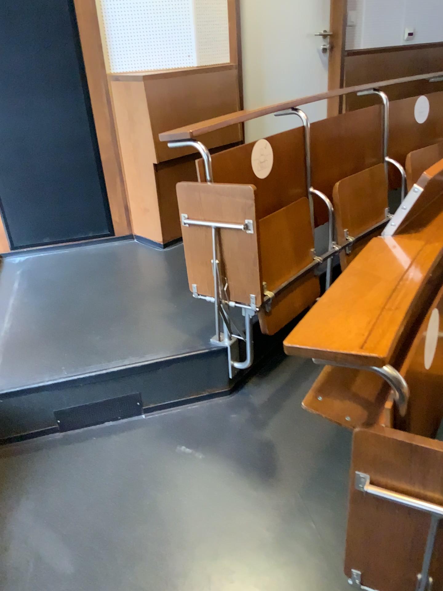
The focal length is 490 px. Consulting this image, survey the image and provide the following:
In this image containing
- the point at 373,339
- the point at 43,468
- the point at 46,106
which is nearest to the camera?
the point at 373,339

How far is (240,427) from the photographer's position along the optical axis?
1772 mm

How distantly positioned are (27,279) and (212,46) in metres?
1.59

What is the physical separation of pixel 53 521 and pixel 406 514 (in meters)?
1.06

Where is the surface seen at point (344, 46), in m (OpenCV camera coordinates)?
(0.84, -1.65, 3.33)

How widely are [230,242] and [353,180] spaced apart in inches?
39.6

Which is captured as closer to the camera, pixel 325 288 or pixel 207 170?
pixel 207 170

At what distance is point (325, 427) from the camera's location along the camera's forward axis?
173 cm

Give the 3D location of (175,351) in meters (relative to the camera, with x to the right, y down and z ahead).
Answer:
(-0.17, 0.23, 1.83)

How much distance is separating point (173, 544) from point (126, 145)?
78.0 inches

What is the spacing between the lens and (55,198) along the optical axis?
8.82 feet

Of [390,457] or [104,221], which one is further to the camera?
[104,221]

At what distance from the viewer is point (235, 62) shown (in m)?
2.78

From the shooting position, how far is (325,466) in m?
1.58

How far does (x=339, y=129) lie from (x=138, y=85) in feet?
3.34

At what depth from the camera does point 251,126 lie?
7.88 ft

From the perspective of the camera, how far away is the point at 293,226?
194 centimetres

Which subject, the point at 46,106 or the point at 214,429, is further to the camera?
the point at 46,106

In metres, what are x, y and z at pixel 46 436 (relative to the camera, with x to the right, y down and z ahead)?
(-0.63, 0.54, 1.78)

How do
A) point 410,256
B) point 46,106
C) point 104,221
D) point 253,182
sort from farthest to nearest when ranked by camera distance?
point 104,221 → point 46,106 → point 253,182 → point 410,256

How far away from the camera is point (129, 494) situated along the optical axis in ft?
5.02

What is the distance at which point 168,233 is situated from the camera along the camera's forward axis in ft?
9.06

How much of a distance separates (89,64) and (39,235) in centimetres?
95
